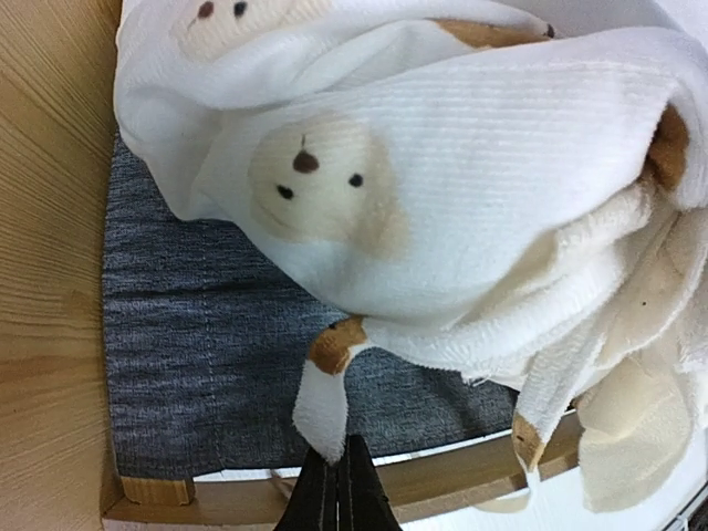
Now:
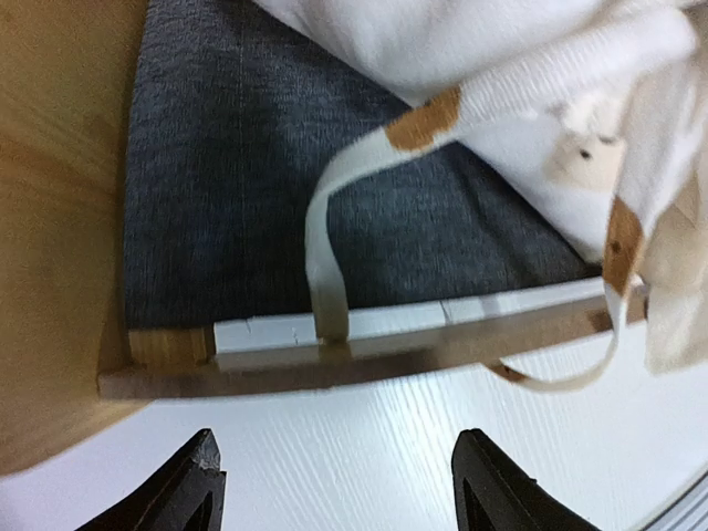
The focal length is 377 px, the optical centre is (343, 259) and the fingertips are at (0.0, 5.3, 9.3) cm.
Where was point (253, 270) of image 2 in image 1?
[223, 436]
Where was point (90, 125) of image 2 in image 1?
[68, 305]
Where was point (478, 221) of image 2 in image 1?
[423, 383]
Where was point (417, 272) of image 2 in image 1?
[363, 435]
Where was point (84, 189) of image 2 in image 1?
[72, 368]
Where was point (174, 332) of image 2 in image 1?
[160, 482]
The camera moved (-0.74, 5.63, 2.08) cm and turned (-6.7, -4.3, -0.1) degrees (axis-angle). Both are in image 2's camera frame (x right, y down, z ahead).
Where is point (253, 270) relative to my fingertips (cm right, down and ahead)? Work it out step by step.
Same point in image 1: (223, 436)
Lens distortion: too large to triangulate
Depth by eye: about 14.4 cm
Right of the camera = (x - centre x) * depth / focal length = (253 - 343) * 14.4 / 377 = -3.4 cm
Down from the camera = (y - centre y) * depth / focal length = (270 - 259) * 14.4 / 377 = 0.4 cm
Offset = (right, down, depth) - fingertips = (-3.4, 0.4, 14.4) - (0.0, 5.3, 9.3) = (-3.4, -4.9, 5.1) cm
Would the fingertips close on that exact spot? no
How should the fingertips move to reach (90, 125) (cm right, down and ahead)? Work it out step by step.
Same point in image 1: (68, 305)
Lens distortion: too large to triangulate
Depth by eye: about 11.8 cm
Right of the camera: about -9.9 cm
Down from the camera: about -5.2 cm
Offset = (right, down, depth) - fingertips = (-9.9, -5.2, 11.8) - (0.0, 5.3, 9.3) = (-9.9, -10.5, 2.5) cm
Would the fingertips close on that exact spot? no
